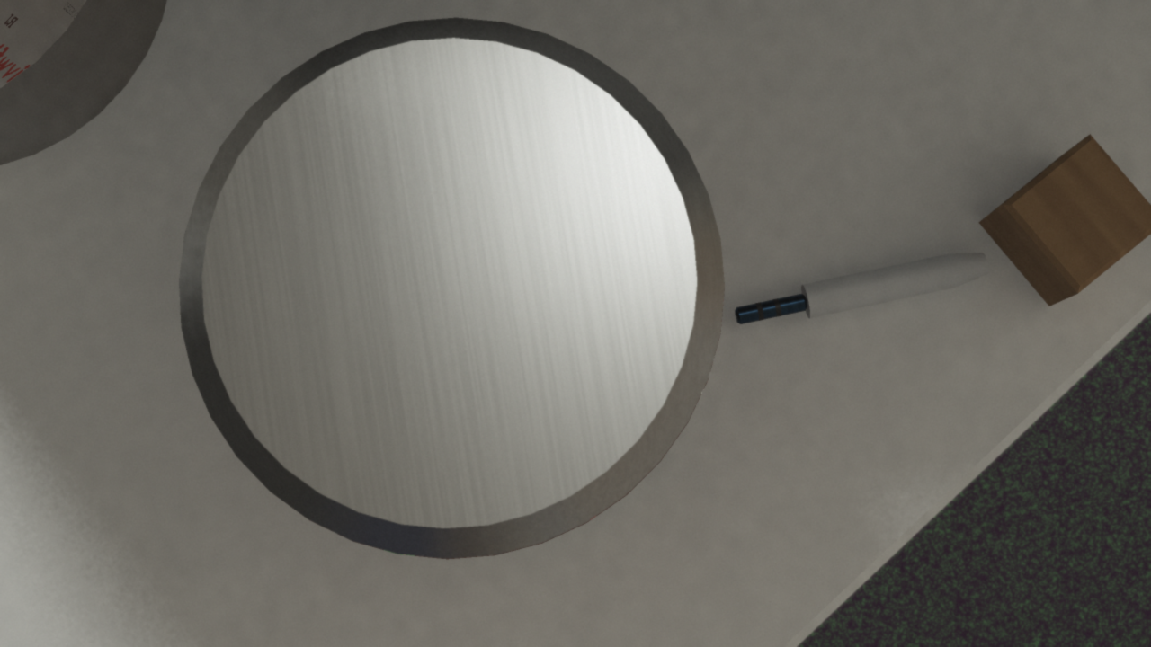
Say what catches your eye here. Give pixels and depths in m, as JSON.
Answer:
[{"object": "can", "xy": [451, 288], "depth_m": 0.228}]

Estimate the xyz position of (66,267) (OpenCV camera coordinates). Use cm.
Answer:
(-10.1, -1.1, 33.9)

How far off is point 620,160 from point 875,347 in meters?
0.123

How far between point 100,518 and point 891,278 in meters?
0.161

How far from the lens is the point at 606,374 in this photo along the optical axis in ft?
0.742

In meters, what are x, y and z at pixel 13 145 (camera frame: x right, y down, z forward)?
(-0.109, -0.035, 0.332)

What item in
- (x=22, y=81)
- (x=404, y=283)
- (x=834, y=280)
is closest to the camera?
(x=404, y=283)

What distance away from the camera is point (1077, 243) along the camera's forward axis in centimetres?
31.7

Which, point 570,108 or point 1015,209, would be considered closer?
point 570,108

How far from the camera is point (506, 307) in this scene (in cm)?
22.7

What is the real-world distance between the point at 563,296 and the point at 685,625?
0.404 ft

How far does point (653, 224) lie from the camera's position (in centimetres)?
22.8

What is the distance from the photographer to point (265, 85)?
0.343 meters

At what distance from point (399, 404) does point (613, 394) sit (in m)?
0.028

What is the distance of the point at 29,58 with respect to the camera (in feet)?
0.984

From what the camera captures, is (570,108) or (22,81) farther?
(22,81)

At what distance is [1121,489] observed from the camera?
1196mm

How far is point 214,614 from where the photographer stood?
0.332 meters
